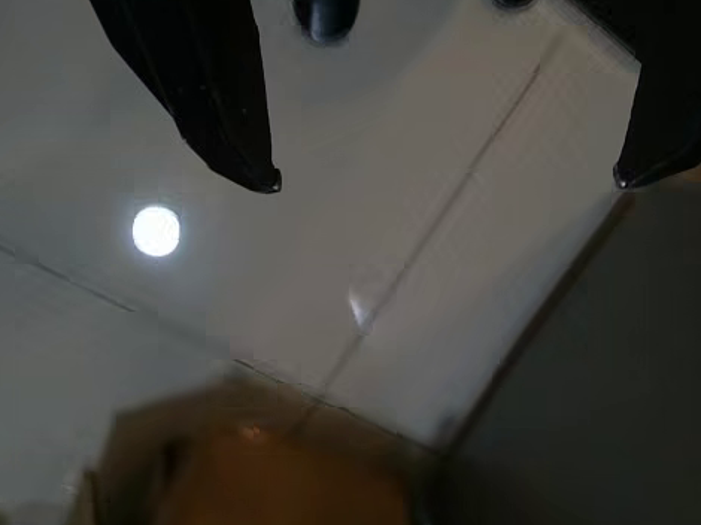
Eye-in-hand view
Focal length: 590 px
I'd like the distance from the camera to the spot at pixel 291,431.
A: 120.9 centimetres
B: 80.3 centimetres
B
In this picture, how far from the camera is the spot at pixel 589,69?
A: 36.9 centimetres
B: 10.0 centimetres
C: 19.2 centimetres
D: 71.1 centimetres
D
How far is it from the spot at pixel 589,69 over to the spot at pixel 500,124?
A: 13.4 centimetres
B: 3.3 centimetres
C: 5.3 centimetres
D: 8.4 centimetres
A
